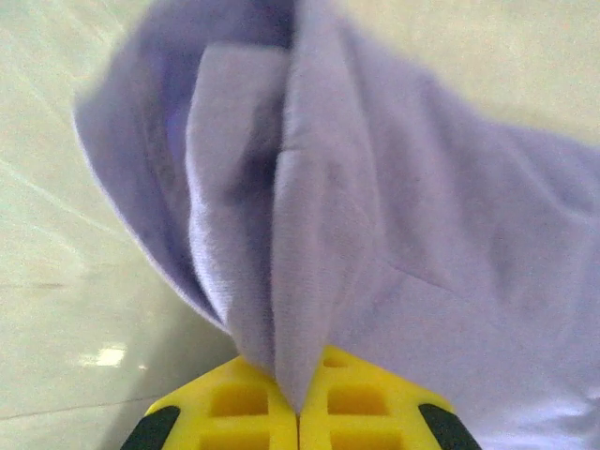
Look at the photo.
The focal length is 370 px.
Q: Estimate the camera's range to the surface at x=451, y=118. Tell me briefly.
A: Close to 0.146 meters.
Q: So how far away from us is the surface at x=249, y=337 in this picture? Tell me briefly.
A: Approximately 0.084 meters.
Q: What's the depth to the surface at x=68, y=390? Tell me briefly.
A: It's 0.135 meters away.
Q: Say which is nearer to the lens: the surface at x=380, y=378 or the surface at x=431, y=352. Tell me briefly.
A: It looks like the surface at x=380, y=378 is nearer.
Q: What distance is there between the surface at x=249, y=337 and the surface at x=431, y=352? Tell me briefly.
A: roughly 0.103 meters
Q: depth check: the surface at x=196, y=397 vs the surface at x=261, y=129, which is farther
Tell me briefly.
A: The surface at x=261, y=129 lies farther out.
Q: Can you estimate how far the surface at x=380, y=378 is from the surface at x=196, y=397? Tell me briefly.
A: Roughly 0.035 meters.
